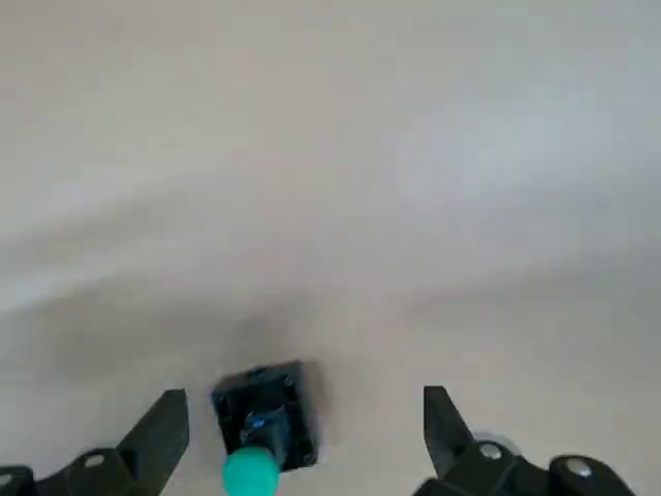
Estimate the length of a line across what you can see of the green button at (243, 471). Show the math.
Real size ~ 3.9 cm
Edges: (222, 471), (278, 471)
Apparent size = 278 - 222 = 56 px
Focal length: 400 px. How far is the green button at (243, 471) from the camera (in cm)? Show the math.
Distance = focal length * real size / apparent size = 400 * 3.9 / 56 = 27.9 cm
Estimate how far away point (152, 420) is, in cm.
11.5
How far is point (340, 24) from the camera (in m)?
0.33
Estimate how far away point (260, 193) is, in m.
0.34
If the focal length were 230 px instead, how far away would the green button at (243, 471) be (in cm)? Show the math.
Distance = focal length * real size / apparent size = 230 * 3.9 / 56 = 16.0 cm
